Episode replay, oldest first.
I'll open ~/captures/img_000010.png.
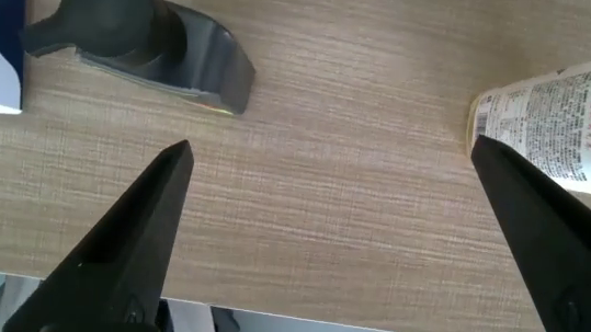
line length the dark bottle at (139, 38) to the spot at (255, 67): 14.1 cm
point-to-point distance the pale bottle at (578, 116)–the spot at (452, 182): 11.4 cm
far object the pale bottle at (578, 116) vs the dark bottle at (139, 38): The pale bottle
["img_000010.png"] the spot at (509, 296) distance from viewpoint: 26.2 cm
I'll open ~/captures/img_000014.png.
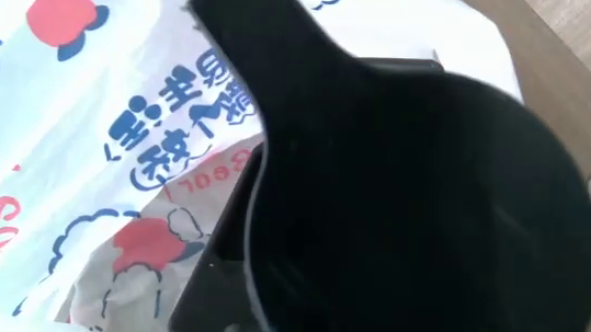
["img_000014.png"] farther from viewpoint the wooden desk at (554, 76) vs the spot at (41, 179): The wooden desk at (554, 76)
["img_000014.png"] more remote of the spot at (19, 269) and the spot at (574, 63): The spot at (574, 63)
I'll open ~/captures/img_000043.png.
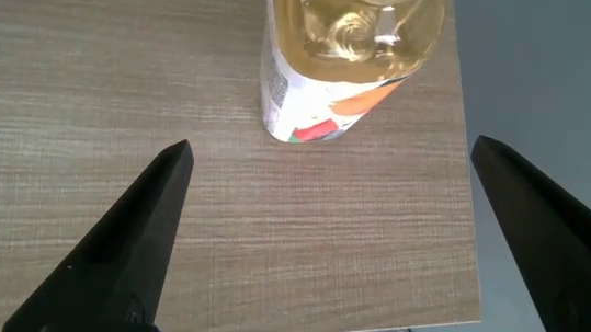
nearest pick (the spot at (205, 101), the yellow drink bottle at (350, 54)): The yellow drink bottle at (350, 54)
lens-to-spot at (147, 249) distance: 8.6 cm
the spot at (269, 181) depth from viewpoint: 25.0 cm
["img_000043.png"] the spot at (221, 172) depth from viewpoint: 24.6 cm
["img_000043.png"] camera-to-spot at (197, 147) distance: 24.6 cm
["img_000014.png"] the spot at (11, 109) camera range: 15.0 cm
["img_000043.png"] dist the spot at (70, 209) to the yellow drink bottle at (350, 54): 20.3 cm
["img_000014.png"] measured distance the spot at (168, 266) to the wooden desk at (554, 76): 29.2 cm
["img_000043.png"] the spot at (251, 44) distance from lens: 26.4 cm
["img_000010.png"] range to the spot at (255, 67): 25.8 cm
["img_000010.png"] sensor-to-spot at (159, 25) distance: 12.8 cm
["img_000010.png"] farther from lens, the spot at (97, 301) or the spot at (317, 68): The spot at (317, 68)
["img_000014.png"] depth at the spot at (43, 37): 14.7 cm
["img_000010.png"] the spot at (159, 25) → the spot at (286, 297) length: 20.4 cm
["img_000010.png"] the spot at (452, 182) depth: 26.0 cm
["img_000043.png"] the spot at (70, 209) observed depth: 22.8 cm
